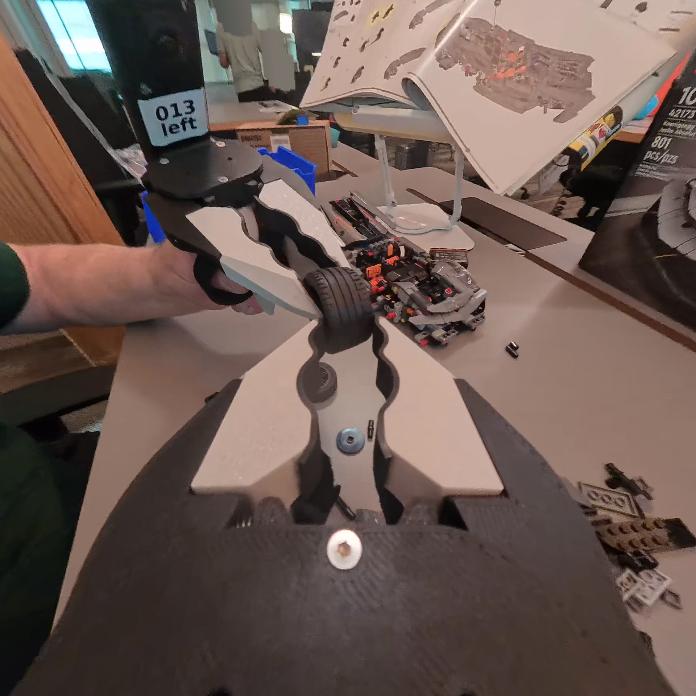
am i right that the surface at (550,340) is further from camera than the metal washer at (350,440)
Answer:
yes
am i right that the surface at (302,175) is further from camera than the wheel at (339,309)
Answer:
yes
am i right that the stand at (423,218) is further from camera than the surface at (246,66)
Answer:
no
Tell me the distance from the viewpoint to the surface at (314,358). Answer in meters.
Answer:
Maybe 0.10 m.
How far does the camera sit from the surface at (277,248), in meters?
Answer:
Roughly 0.21 m.
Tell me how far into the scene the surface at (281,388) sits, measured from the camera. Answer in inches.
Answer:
4 in or so.
